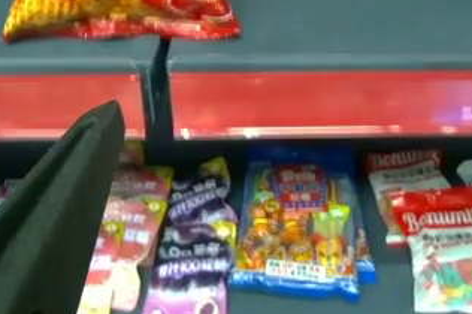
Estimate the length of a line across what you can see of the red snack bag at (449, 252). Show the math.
Actual size: about 15.7 cm
Edges: (435, 189), (463, 312)
Apparent size = sqrt((463 - 435)^2 + (312 - 189)^2) = 126 px
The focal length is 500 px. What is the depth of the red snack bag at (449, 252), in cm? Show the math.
Distance = focal length * actual size / apparent size = 500 * 15.7 / 126 = 62.3 cm
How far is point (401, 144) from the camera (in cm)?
74.1
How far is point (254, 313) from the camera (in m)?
0.573
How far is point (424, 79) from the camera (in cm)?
28.7
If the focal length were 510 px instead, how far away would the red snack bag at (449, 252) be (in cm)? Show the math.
Distance = focal length * actual size / apparent size = 510 * 15.7 / 126 = 63.5 cm
